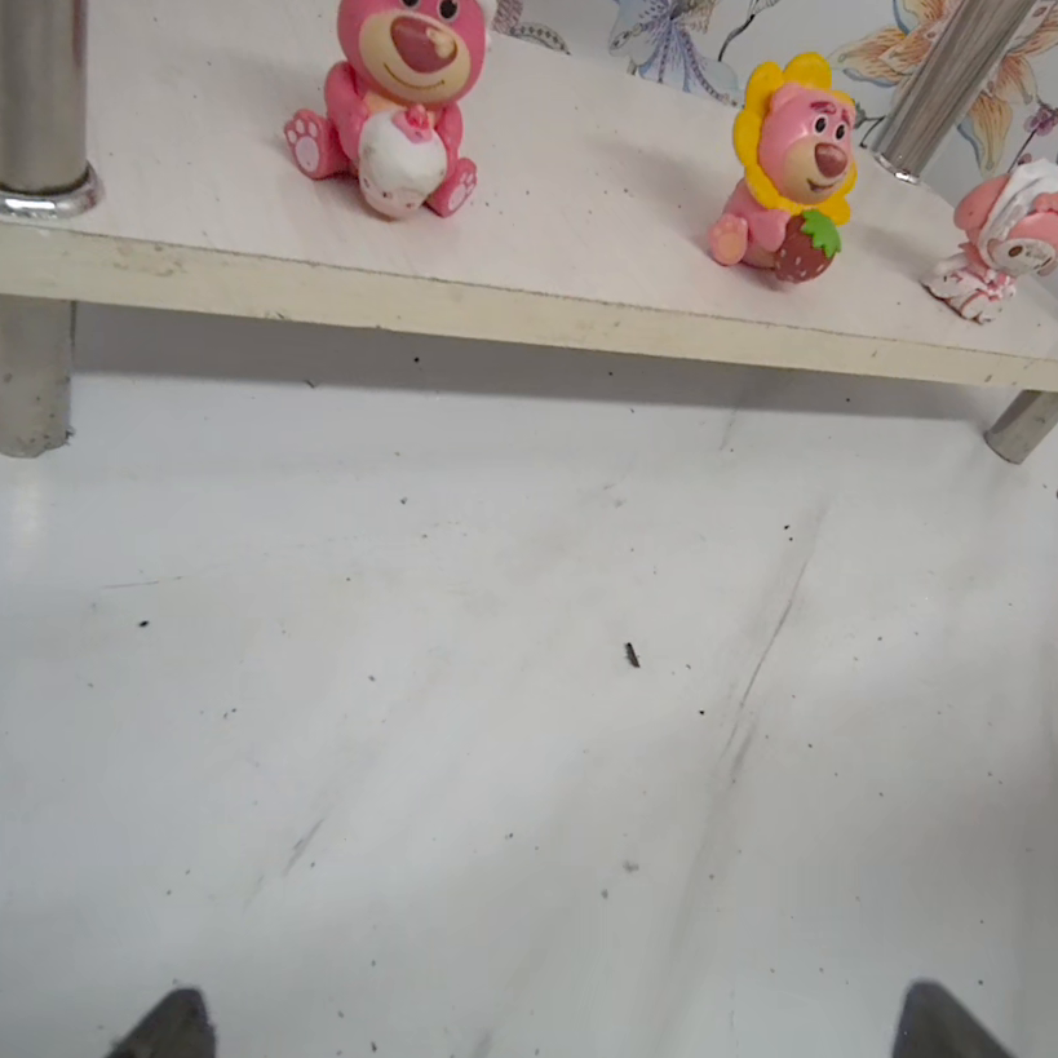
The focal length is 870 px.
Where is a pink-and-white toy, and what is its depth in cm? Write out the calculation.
Pixel: (1023, 218)
Opposite edges: (973, 190), (1027, 274)
Apparent size = √((1027 - 973)² + (274 - 190)²) = 100 px
Physical size ≈ 4.0 cm
Depth = focal length · physical size / apparent size = 870 · 4.0 / 100 = 34.8 cm
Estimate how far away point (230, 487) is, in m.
0.238
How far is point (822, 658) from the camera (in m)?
0.292
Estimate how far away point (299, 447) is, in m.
0.258
